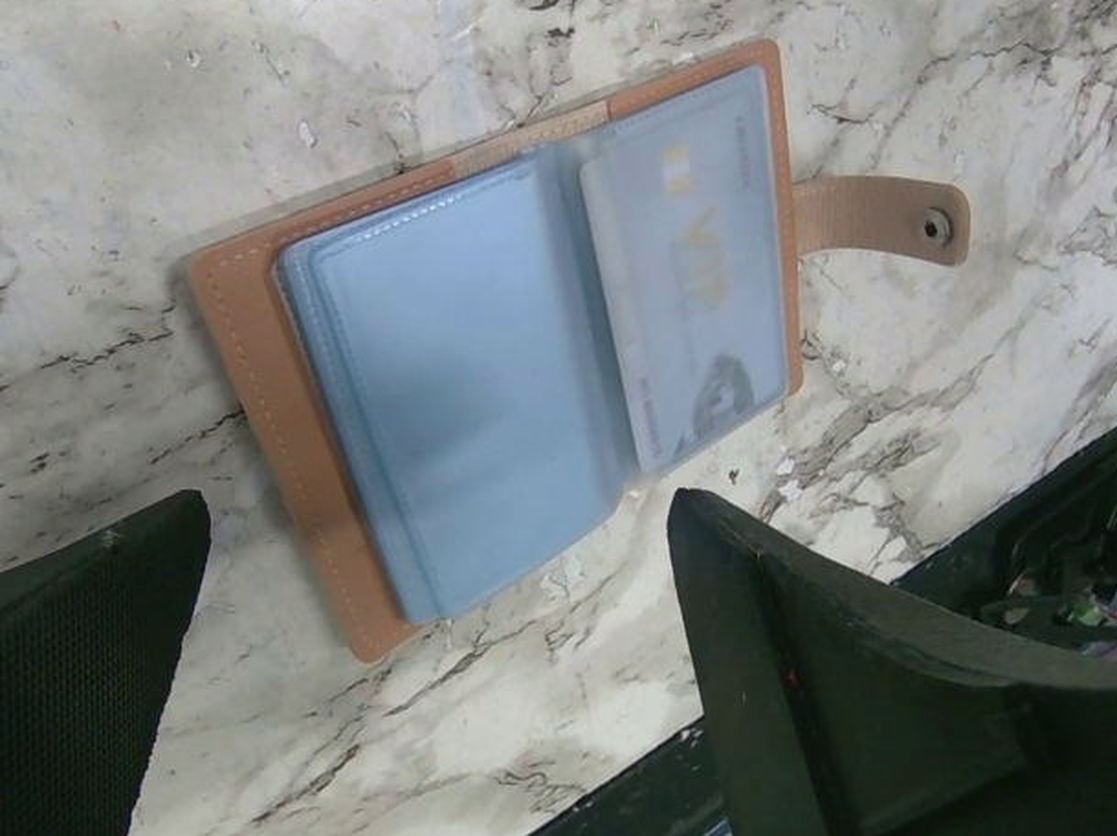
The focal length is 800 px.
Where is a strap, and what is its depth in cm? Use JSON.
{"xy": [899, 215], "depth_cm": 20.8}
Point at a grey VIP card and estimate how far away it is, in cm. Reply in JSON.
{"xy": [677, 169], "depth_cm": 18.8}
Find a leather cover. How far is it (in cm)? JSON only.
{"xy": [233, 279], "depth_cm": 14.8}
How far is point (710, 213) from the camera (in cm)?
19.7
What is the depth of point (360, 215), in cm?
15.8
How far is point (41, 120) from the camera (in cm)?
13.1
